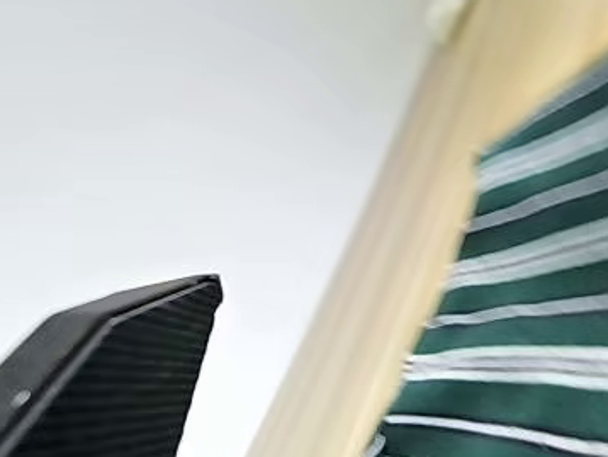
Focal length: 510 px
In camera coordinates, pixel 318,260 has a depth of 25.3 inches.
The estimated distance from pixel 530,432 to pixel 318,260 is 19.0 inches.
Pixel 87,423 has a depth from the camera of 2.7 inches.
